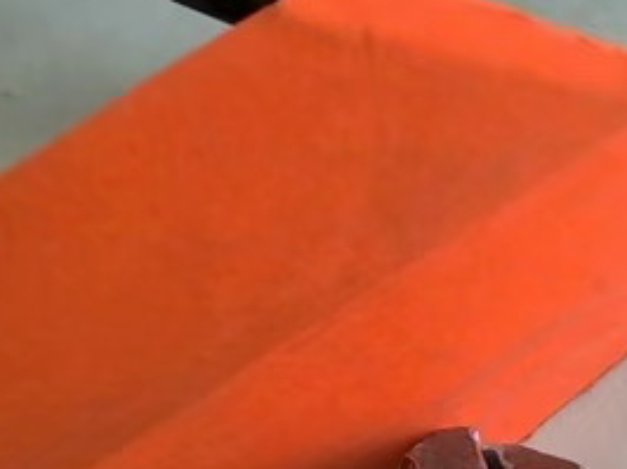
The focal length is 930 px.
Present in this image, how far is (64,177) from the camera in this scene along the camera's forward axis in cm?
9.8

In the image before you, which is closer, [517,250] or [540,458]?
[540,458]

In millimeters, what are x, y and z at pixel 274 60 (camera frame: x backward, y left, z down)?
(-105, 4, -19)

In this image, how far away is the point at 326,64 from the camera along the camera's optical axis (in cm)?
10.5

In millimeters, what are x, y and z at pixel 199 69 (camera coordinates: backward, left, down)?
(-105, 12, -17)

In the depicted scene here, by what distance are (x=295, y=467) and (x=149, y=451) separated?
0.015 meters

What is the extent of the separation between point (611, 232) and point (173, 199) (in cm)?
5.2

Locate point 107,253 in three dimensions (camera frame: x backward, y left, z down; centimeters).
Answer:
(-9.7, 2.1, 0.2)

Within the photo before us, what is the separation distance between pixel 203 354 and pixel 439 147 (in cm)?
3.4

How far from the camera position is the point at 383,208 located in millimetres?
102

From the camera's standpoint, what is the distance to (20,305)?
95mm

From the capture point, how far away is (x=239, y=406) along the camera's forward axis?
3.78 inches

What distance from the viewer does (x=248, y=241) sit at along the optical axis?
100 mm

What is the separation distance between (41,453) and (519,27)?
73 mm

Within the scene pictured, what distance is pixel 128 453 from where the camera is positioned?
9.4 centimetres

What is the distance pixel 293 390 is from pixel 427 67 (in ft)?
0.129

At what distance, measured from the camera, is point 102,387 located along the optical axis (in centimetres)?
9.5

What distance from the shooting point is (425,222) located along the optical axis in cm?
10.2
